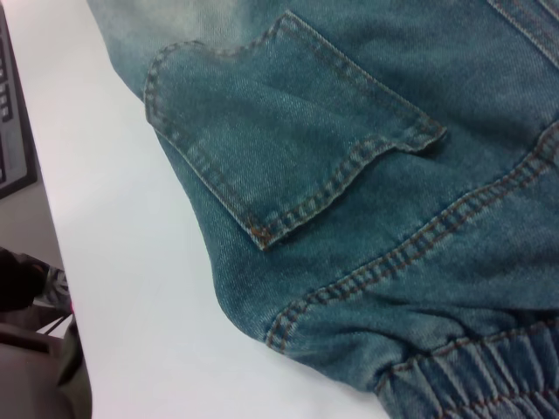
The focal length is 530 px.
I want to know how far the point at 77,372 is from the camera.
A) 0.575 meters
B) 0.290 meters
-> A
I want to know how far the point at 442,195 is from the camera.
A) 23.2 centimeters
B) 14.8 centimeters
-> A
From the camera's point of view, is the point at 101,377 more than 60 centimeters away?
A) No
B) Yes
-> A
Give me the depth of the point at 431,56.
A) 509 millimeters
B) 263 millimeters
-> B
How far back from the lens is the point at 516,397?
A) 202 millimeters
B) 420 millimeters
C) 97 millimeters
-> A
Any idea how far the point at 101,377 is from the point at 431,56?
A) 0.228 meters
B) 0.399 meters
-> A
